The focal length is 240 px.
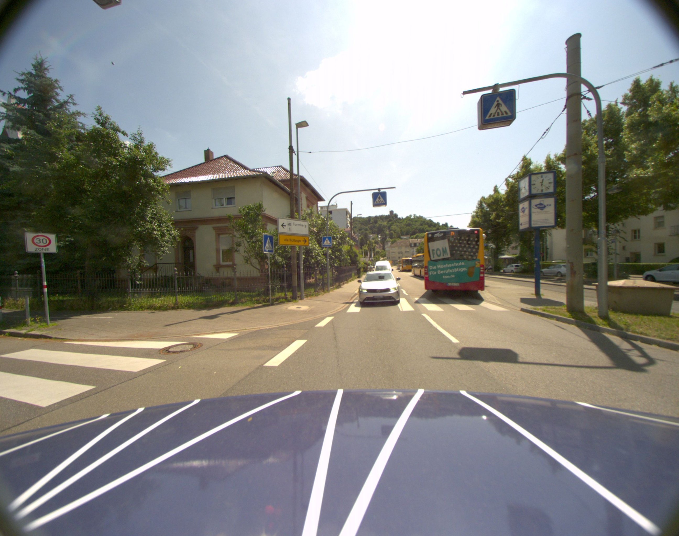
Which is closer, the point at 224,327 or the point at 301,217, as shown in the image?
the point at 224,327

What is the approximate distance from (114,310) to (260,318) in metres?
6.59

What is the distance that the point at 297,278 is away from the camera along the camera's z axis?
19625 millimetres

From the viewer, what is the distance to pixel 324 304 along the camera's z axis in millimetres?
11489

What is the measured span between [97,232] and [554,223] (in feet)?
62.5

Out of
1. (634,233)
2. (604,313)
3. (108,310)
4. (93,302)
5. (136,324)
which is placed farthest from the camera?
(634,233)

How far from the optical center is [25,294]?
1134cm

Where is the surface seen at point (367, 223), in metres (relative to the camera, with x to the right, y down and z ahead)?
(3.30, -5.74, 28.92)

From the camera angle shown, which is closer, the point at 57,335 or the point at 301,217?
the point at 57,335

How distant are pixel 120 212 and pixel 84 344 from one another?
692cm

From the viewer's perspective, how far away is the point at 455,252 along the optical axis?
10.5 metres

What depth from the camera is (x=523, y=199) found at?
439 inches

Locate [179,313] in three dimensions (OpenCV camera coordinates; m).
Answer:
(-6.30, 1.67, 9.31)

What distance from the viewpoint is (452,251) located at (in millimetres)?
10627

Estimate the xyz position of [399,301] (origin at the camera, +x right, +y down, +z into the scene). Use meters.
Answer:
(2.62, 1.39, 10.66)

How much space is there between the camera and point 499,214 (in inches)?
1383

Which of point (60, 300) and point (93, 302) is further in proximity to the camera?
point (60, 300)

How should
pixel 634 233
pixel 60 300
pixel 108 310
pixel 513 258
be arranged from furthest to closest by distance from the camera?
1. pixel 513 258
2. pixel 634 233
3. pixel 60 300
4. pixel 108 310

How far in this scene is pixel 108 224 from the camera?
10.8 m

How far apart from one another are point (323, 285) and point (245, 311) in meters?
5.62

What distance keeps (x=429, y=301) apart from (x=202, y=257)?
14942 millimetres

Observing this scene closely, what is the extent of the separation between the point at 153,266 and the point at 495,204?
38.0m

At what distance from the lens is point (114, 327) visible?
7546 millimetres
